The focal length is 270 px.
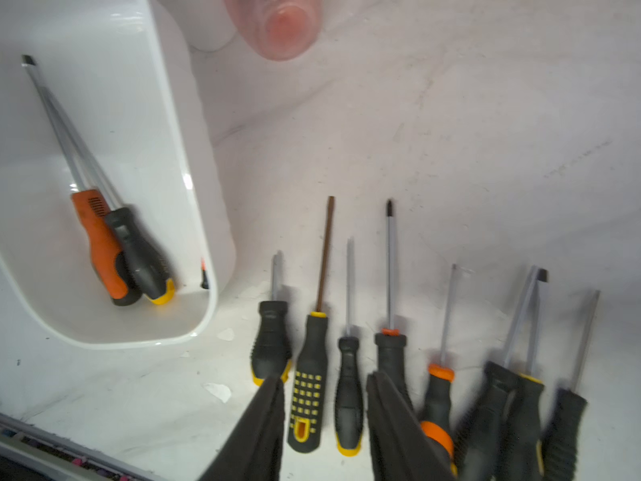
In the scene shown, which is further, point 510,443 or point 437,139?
point 437,139

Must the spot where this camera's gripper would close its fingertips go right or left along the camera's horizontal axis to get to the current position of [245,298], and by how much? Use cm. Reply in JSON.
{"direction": "left", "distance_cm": 7.2}

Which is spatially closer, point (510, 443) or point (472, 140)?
point (510, 443)

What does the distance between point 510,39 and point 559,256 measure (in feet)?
0.59

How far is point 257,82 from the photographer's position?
11.20 inches

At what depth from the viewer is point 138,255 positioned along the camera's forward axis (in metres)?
0.24

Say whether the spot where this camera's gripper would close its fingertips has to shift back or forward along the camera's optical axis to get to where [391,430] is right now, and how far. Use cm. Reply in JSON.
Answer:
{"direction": "back", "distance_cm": 2.2}

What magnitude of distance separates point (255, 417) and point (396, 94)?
0.862ft

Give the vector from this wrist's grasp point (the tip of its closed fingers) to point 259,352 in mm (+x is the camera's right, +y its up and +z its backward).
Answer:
(-50, -32, -117)

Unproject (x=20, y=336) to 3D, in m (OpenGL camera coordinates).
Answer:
(-0.336, -0.099, -0.307)

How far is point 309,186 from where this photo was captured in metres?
0.26

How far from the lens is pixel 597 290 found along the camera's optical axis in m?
0.20

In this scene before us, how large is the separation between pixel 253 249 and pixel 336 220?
0.08m

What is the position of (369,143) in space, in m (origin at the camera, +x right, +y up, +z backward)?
(0.046, 0.085, -0.250)

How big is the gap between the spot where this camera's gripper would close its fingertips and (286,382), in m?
0.15

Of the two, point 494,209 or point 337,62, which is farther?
point 337,62

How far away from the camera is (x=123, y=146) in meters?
0.23

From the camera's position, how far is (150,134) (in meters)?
0.23

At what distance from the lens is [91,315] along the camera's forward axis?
0.787 ft

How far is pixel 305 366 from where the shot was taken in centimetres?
20.9

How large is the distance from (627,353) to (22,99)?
0.48m

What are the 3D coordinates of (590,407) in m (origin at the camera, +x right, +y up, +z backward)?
(0.191, -0.110, -0.189)

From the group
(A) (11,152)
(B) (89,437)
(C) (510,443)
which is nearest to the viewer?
(C) (510,443)

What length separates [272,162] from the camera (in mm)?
268

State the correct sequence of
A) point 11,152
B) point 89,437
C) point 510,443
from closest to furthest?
1. point 510,443
2. point 11,152
3. point 89,437

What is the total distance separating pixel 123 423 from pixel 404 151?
1.176ft

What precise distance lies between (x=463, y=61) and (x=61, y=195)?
14.70 inches
